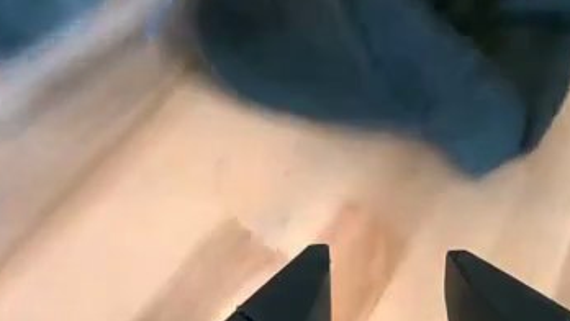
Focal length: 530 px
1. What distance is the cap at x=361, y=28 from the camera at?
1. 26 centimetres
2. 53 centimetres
1
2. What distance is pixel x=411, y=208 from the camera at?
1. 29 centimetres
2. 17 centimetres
1
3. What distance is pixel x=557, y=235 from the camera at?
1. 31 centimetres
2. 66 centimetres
1
